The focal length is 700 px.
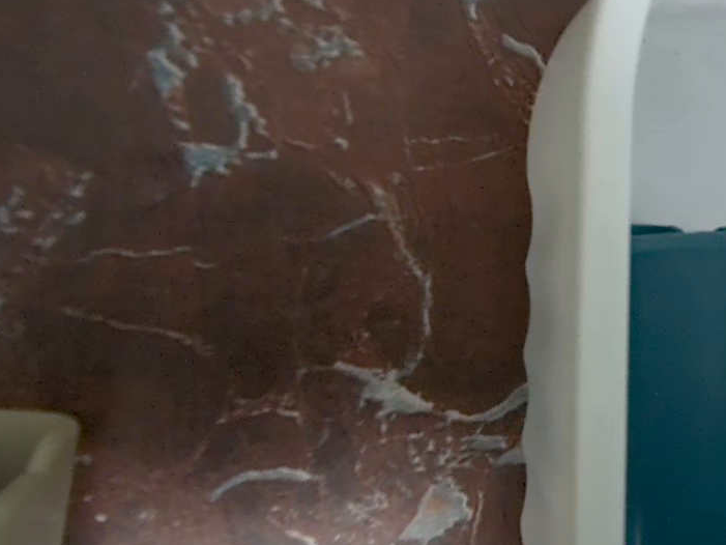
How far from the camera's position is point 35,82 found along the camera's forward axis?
0.13 meters

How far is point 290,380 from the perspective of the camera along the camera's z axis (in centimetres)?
13.8

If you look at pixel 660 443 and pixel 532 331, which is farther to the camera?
pixel 532 331

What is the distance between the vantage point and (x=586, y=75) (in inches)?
2.77

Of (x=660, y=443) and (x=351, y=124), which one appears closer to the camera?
(x=660, y=443)

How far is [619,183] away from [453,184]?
0.07 m

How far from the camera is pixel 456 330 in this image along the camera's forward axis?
13.9 centimetres

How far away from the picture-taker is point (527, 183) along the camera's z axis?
0.14m

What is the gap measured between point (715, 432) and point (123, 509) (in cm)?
10.1

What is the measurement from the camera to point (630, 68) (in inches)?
2.74

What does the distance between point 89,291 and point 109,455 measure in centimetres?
2.6

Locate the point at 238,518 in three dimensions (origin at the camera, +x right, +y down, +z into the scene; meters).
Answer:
(-0.019, 0.041, 0.140)

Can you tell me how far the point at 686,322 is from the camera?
104mm

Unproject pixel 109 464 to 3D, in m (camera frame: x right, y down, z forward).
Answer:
(-0.039, 0.030, 0.138)

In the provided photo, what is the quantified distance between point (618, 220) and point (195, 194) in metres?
0.08

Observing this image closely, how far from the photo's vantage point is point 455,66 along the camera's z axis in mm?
134

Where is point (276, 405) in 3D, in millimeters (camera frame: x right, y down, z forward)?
(-13, 22, 139)

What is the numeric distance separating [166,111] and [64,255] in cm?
2.7

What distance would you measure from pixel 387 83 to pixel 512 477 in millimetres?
77

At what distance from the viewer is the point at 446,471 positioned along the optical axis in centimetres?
14.2
